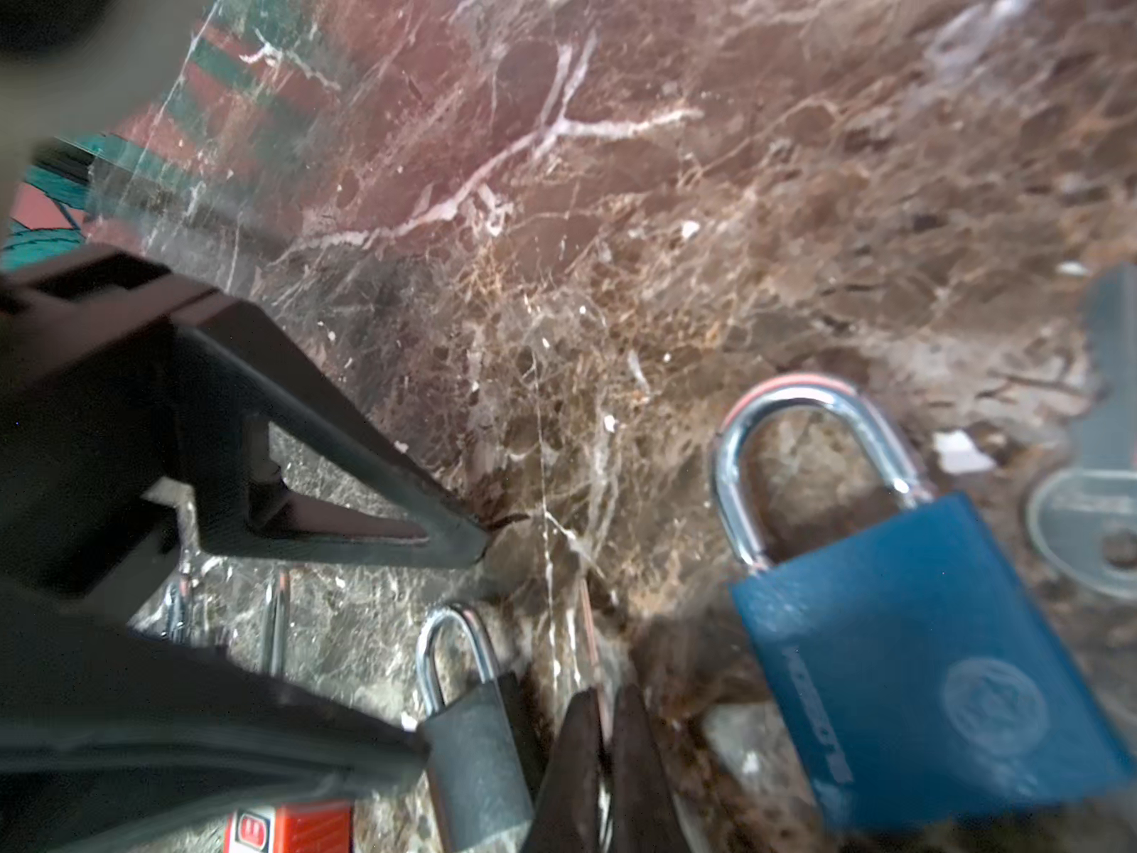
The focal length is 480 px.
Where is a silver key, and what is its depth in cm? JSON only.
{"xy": [1128, 525], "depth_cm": 6.4}
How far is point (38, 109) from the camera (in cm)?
6.1
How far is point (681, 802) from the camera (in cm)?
9.2
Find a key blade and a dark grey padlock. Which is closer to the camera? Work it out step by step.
Key blade: pixel (1119, 436), depth ≈ 6.6 cm
Dark grey padlock: pixel (485, 768), depth ≈ 10.5 cm
Comparison: 6.6 < 10.5
Answer: key blade
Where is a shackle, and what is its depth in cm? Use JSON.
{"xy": [797, 389], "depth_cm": 8.1}
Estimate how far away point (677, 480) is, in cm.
10.2
